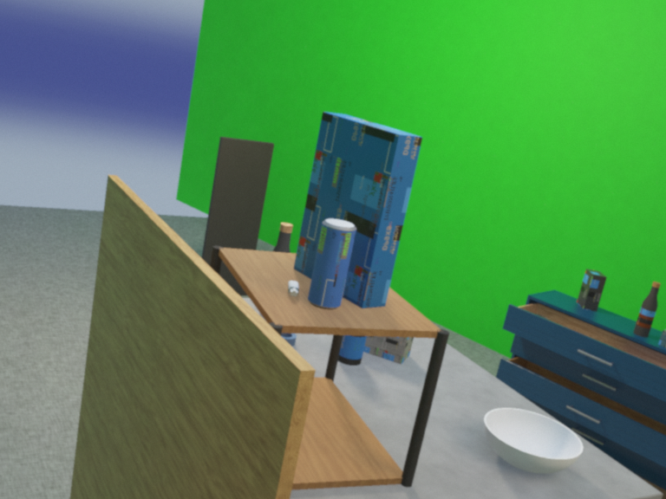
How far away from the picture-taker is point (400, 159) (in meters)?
1.150

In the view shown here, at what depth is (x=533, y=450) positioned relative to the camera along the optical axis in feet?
4.702

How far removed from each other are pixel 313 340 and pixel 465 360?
1.233ft

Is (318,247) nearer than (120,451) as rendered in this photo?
Yes

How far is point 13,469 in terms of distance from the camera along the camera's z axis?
2.573 meters

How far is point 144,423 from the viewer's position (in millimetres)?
1398

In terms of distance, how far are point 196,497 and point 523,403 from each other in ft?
2.617

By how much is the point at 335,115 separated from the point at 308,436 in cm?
55.1

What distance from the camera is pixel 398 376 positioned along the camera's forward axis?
166.0 centimetres

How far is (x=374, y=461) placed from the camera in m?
1.269

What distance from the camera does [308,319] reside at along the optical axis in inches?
43.77

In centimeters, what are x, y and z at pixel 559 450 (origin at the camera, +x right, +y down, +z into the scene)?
(42.6, 37.7, 141.6)

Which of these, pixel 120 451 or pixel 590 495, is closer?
pixel 590 495

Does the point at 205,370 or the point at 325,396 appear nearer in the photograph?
the point at 205,370

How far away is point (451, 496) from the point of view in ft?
4.036

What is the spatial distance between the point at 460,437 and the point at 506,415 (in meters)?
0.104

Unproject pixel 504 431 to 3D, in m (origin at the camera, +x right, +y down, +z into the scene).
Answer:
(0.329, 0.351, 1.450)
